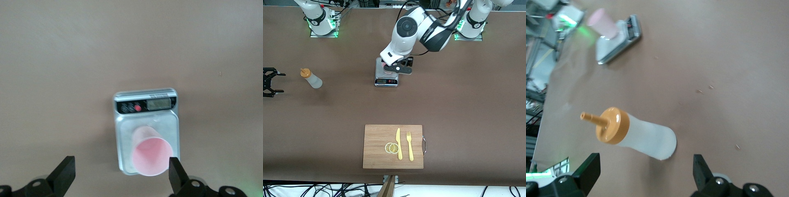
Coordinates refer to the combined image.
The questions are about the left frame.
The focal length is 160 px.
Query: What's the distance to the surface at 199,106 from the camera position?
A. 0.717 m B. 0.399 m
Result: B.
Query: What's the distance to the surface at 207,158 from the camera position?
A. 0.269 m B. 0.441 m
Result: B.
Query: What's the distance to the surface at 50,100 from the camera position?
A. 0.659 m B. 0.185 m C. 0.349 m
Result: C.
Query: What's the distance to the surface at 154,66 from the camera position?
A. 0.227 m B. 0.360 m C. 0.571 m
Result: B.
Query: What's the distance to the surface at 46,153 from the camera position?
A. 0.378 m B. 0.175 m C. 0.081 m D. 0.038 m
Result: A.
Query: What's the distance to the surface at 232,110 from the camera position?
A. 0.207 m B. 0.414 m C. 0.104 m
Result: B.
